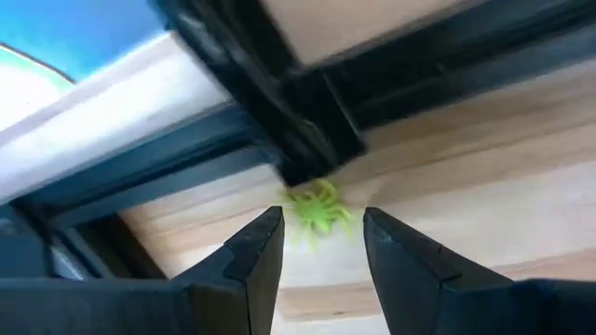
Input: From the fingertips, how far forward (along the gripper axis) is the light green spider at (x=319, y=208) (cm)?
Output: 0.5 cm
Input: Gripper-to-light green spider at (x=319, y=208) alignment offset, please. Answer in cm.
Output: left by 0.3 cm and up by 0.3 cm
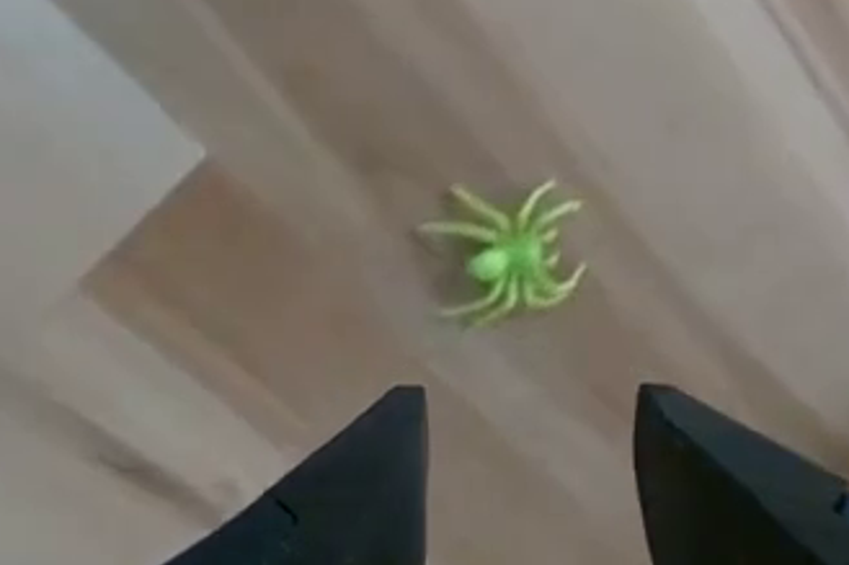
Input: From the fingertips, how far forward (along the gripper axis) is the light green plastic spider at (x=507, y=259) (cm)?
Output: 6.3 cm
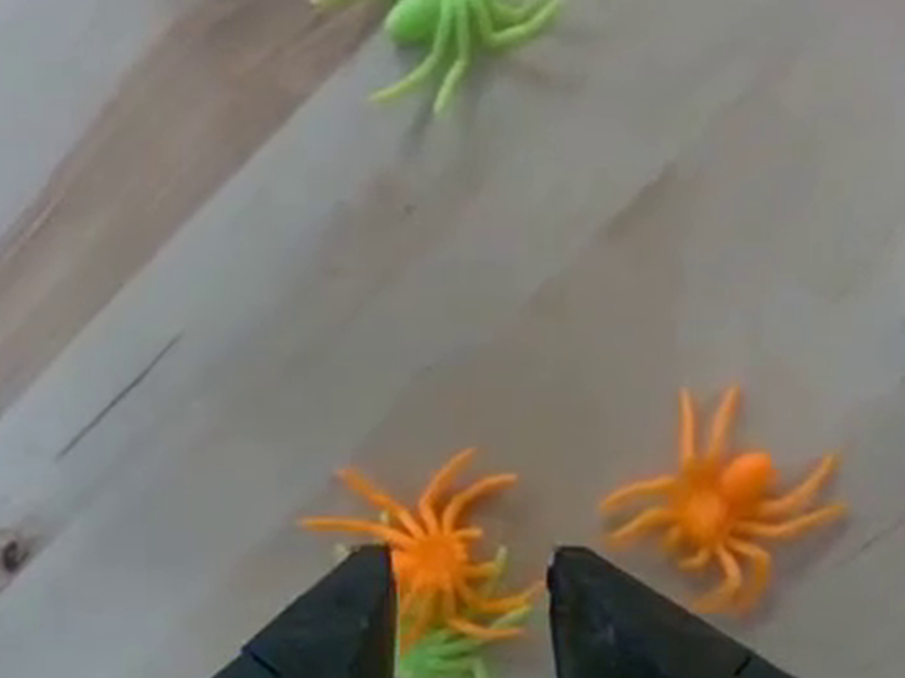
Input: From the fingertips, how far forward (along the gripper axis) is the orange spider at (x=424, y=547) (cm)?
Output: 1.3 cm
